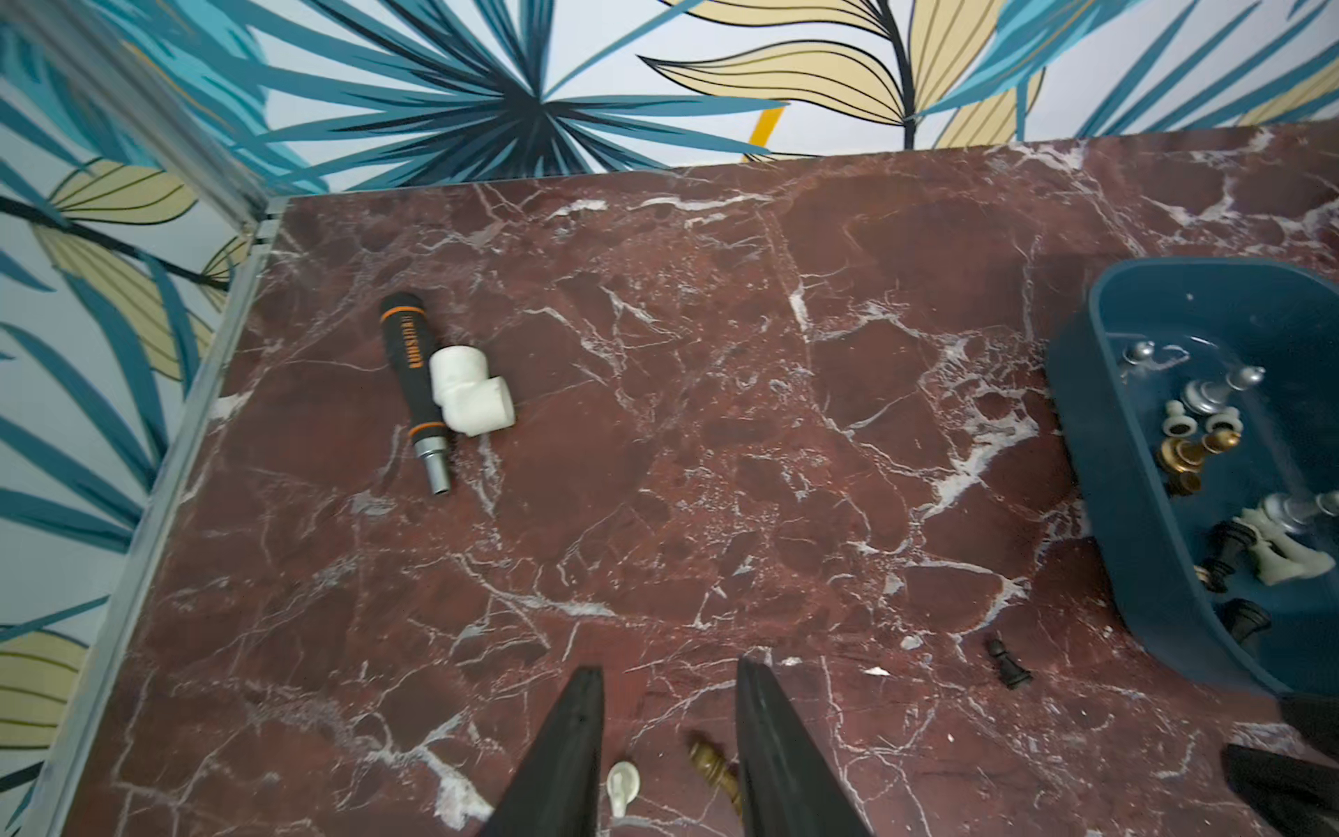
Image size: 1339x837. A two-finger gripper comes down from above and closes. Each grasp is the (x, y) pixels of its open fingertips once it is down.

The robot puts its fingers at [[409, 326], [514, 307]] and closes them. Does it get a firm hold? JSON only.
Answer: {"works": false, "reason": "finger_hits_object"}

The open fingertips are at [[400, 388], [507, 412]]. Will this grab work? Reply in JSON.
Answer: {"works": false, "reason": "finger_hits_object"}

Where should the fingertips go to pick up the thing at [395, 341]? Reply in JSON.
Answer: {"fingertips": [[398, 408], [504, 361]]}

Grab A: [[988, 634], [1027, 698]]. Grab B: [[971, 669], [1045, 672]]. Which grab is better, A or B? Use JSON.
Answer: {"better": "B", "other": "slips"}

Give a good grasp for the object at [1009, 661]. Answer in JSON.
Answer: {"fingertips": [[977, 667], [1036, 664]]}

